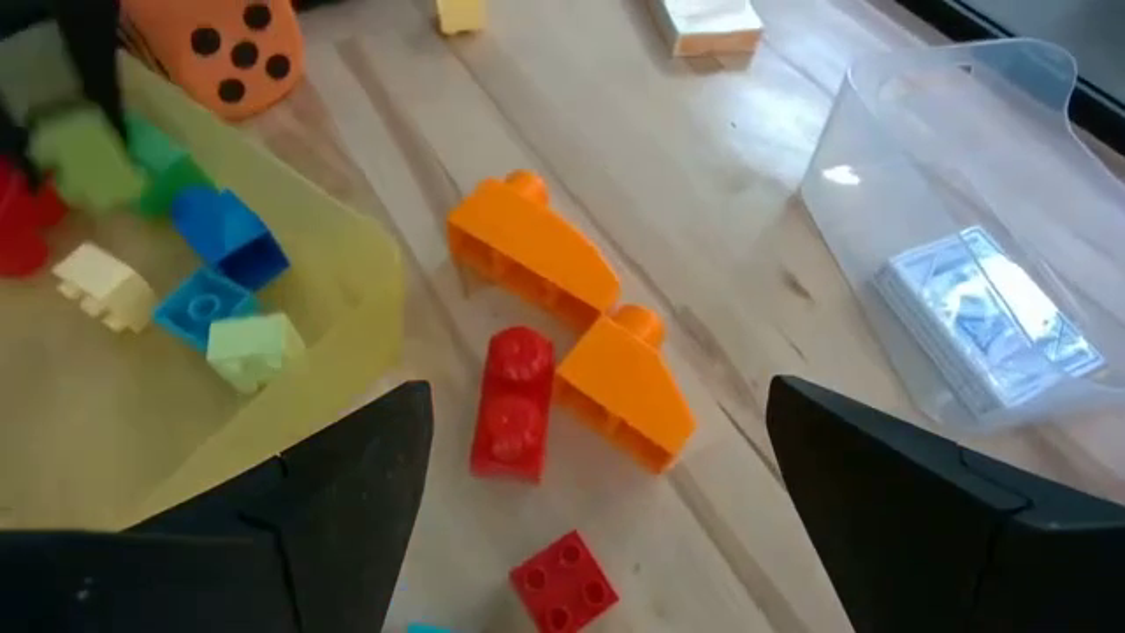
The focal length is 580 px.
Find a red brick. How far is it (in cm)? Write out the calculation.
Location: (514, 401)
Edges: (505, 475), (524, 326)
Size in the image = sqrt((524 - 505)**2 + (475 - 326)**2) = 150 px
True size ~ 6.3 cm
Depth = focal length * true size / size in the image = 580 * 6.3 / 150 = 24.4 cm
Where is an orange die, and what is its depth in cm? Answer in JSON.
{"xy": [246, 44], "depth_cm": 33.1}
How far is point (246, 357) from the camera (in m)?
0.25
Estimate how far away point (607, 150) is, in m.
0.36
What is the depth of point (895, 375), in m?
0.29
